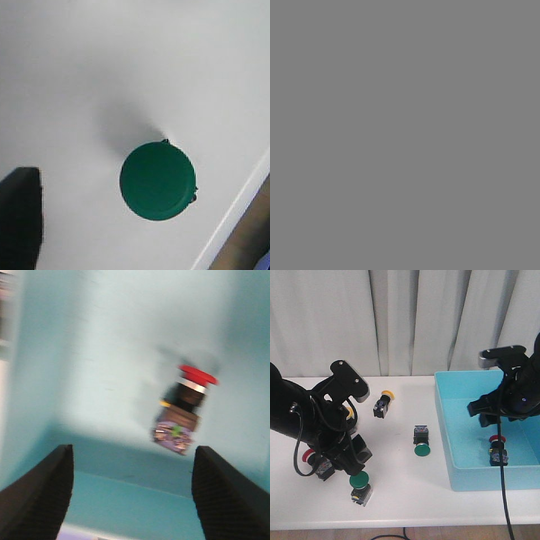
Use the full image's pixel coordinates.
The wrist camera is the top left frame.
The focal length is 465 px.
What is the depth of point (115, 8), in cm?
32.8
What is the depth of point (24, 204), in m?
0.102
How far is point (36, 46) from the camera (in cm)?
32.7
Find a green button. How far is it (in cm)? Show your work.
Location: (158, 180)
Edges: (140, 146), (175, 216)
Apparent size = sqrt((175 - 140)**2 + (216 - 146)**2) = 78 px
Actual size ~ 3.8 cm
Distance from the camera = focal length * actual size / apparent size = 465 * 3.8 / 78 = 22.7 cm
